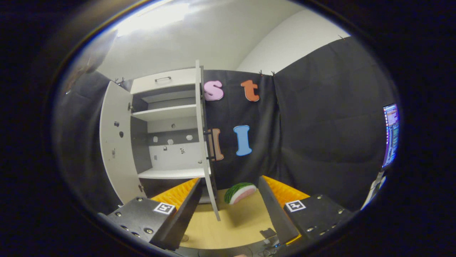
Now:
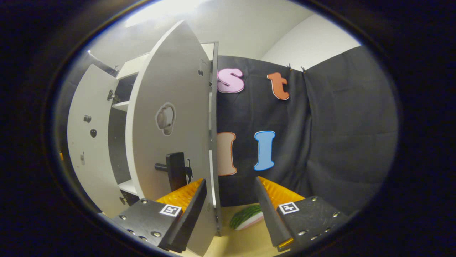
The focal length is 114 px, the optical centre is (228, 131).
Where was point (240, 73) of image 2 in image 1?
[220, 84]
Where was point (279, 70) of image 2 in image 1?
[251, 77]
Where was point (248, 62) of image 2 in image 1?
[226, 74]
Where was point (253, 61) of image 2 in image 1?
[230, 73]
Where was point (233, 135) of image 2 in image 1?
[218, 130]
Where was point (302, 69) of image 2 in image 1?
[272, 73]
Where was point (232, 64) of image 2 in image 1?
[214, 77]
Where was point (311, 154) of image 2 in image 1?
[283, 141]
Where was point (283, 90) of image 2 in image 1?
[254, 93]
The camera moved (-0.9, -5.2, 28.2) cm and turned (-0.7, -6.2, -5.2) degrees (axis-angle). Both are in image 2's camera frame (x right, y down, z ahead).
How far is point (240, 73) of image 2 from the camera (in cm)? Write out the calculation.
Match in image 1: (220, 84)
Lens distortion: too large to triangulate
Estimated depth ≈ 73.1 cm
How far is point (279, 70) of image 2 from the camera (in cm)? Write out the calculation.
Match in image 1: (251, 77)
Lens distortion: too large to triangulate
Estimated depth ≈ 79.9 cm
